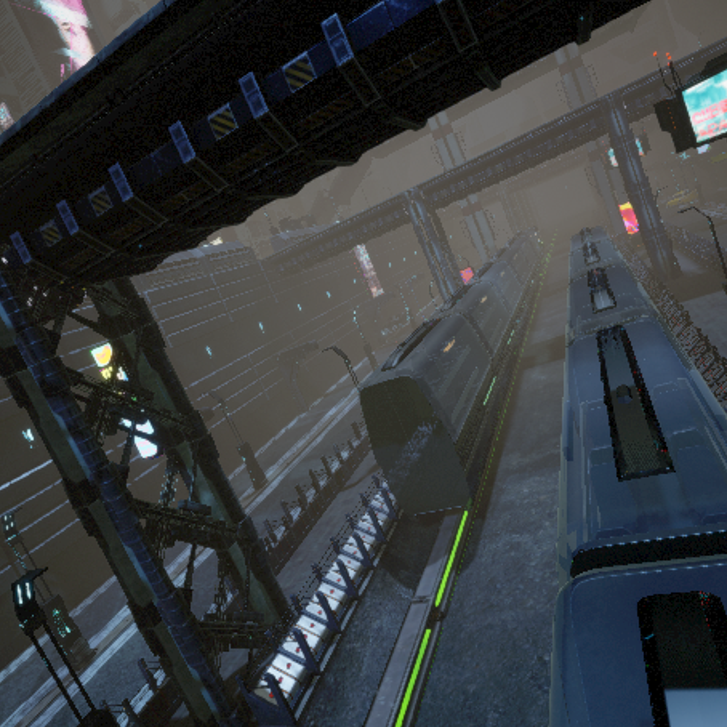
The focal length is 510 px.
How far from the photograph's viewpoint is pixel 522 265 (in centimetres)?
4448

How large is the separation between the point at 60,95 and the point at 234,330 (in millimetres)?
29408

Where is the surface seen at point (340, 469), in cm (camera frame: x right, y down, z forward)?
(-97, 460, 2274)

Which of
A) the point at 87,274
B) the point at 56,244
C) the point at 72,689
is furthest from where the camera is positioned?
the point at 72,689

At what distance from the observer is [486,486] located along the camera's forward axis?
19673 mm

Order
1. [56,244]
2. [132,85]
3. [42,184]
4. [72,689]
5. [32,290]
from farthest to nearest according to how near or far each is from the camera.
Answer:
[72,689]
[32,290]
[56,244]
[42,184]
[132,85]

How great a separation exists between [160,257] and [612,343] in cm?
915

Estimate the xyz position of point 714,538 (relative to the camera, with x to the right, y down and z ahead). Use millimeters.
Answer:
(3384, 1673, 4891)

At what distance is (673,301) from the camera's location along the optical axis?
80.5 feet

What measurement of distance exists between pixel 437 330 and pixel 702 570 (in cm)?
1889

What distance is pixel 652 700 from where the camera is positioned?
11.0 feet

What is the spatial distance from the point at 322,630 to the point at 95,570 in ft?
49.4

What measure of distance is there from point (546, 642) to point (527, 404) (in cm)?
1490

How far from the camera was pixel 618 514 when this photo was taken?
24.7 feet

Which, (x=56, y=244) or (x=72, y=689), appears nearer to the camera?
(x=56, y=244)

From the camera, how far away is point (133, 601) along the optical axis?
11.3 metres

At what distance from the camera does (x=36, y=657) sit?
1961cm

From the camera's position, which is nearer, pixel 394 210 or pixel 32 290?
pixel 32 290

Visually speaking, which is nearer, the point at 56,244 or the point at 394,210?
the point at 56,244

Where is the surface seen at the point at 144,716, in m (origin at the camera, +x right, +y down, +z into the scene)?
(-5.16, 8.34, 12.79)

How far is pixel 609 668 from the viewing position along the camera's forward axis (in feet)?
17.3

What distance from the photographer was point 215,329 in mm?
33984

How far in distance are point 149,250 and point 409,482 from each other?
35.9 ft
